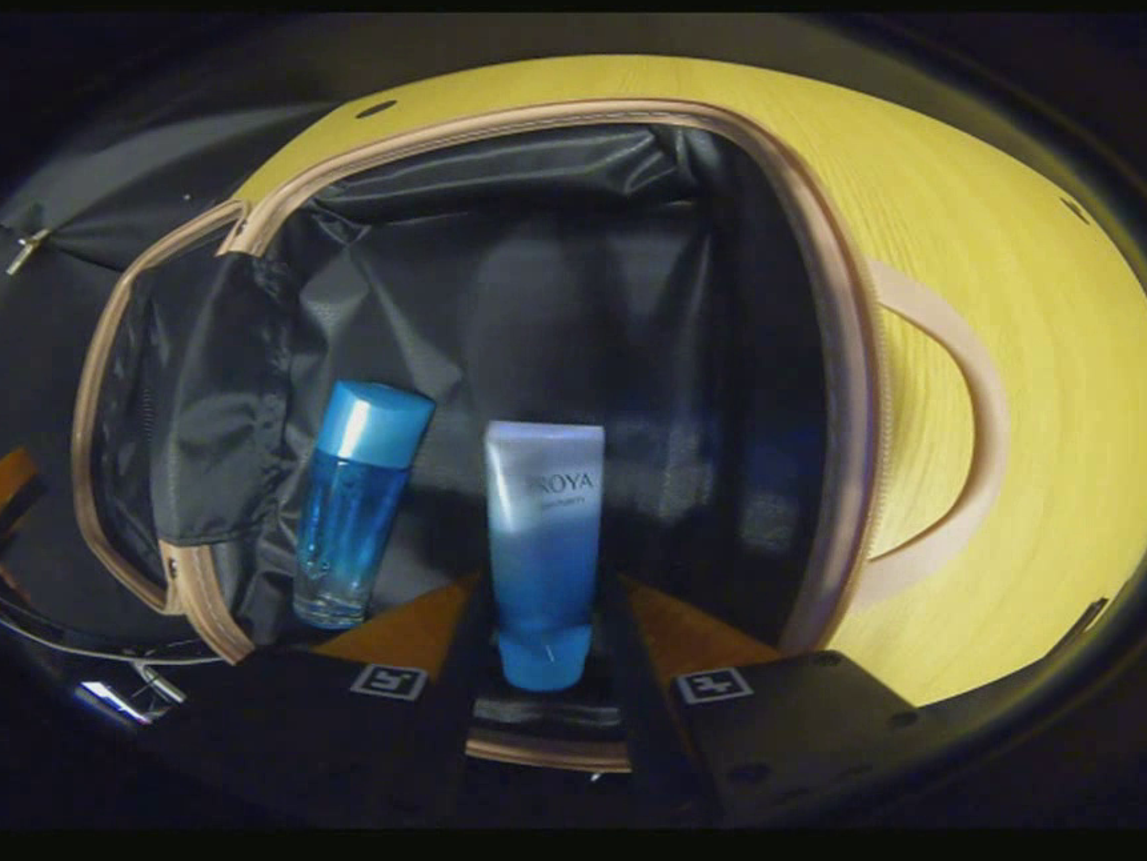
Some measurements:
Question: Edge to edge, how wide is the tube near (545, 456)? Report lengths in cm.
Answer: Just about 3.5 cm.

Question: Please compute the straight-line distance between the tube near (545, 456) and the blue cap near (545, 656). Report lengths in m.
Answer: Somewhere around 0.085 m.

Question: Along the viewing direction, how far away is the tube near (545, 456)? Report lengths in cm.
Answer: The tube near (545, 456) sits about 11.8 cm away.

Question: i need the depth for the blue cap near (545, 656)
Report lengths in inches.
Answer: Around 5.2 in.

